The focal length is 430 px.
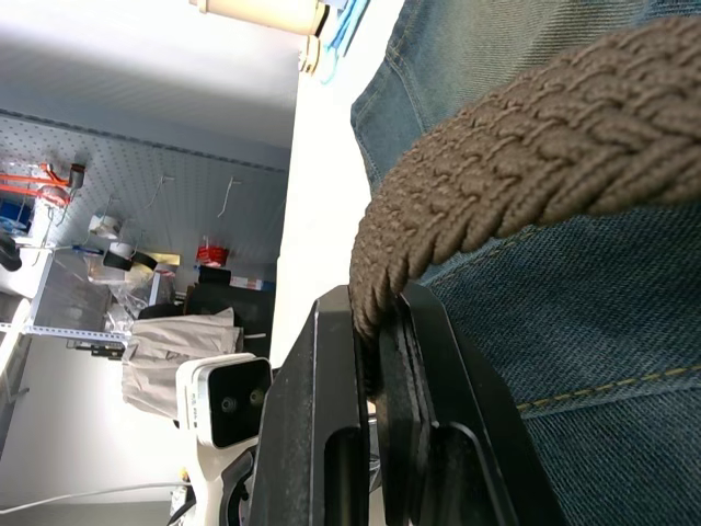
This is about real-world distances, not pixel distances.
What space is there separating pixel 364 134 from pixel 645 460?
30.8 cm

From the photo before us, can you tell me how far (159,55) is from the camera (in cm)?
81.7

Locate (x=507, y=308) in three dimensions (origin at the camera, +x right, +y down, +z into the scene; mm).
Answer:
(45, 15, 119)

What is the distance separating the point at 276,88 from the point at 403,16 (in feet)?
2.007

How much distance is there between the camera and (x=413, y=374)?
0.210ft

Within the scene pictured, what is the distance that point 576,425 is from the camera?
0.333 ft

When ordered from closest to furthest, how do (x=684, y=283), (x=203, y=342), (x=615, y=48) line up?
1. (x=615, y=48)
2. (x=684, y=283)
3. (x=203, y=342)

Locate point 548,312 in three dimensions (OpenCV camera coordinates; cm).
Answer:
(5.3, 1.5, 11.0)

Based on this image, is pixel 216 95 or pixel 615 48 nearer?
pixel 615 48

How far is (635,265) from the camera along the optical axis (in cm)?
9.5

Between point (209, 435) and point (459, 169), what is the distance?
190mm

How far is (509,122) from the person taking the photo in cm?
6.2

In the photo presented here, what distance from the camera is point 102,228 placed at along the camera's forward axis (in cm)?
106.6

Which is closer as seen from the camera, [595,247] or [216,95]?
[595,247]

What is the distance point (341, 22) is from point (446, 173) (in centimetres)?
49.1

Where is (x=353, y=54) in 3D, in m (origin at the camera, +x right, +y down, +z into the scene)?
(0.006, -0.221, 0.462)

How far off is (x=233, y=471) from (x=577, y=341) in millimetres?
171

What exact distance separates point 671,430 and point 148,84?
998mm

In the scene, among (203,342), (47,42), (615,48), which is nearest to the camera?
(615,48)

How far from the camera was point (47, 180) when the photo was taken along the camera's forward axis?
94.0 cm

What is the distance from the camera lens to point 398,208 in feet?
0.231

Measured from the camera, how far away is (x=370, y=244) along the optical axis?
75mm

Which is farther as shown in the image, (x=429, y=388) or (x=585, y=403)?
(x=585, y=403)
